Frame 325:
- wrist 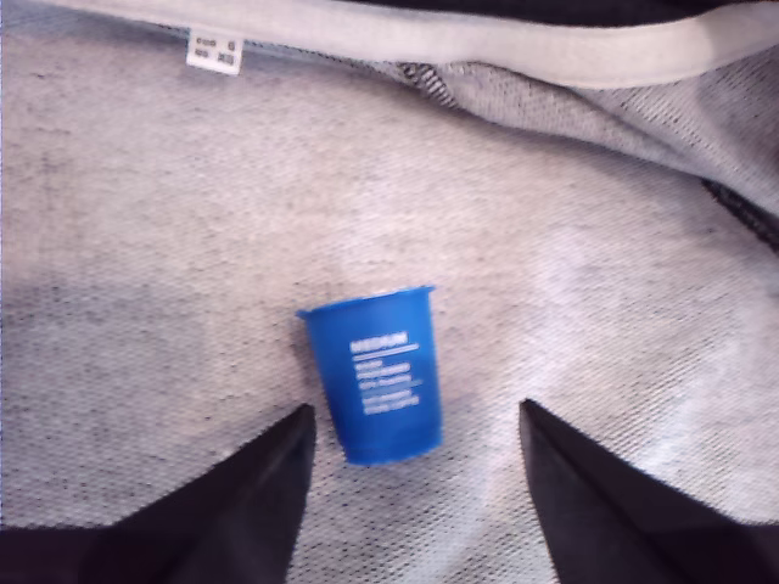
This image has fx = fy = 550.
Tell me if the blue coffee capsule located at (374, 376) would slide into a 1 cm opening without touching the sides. no
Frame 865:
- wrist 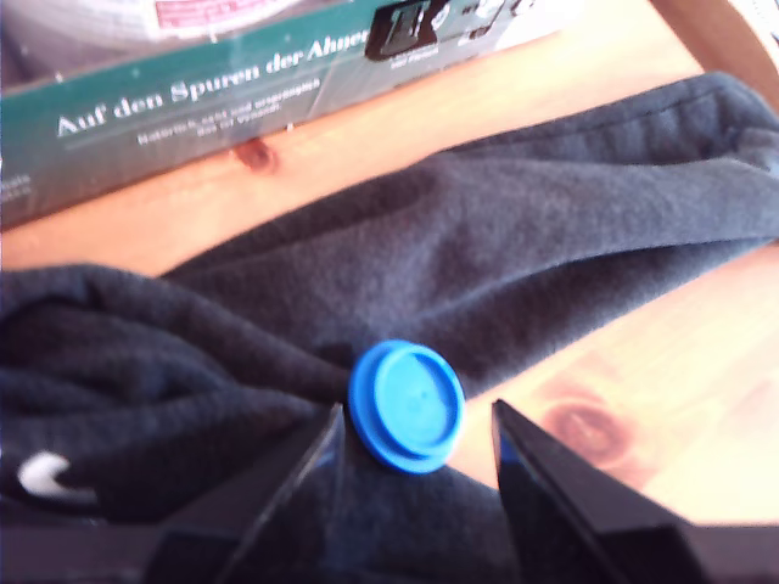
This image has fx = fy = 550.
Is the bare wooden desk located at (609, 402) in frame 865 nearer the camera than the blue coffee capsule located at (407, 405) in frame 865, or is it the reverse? When the bare wooden desk located at (609, 402) in frame 865 and the blue coffee capsule located at (407, 405) in frame 865 are compared by distance to the camera, the closer is the blue coffee capsule.
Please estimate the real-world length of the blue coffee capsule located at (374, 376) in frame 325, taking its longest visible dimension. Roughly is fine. In the real world, the longest dimension of the blue coffee capsule located at (374, 376) in frame 325 is about 4 cm.
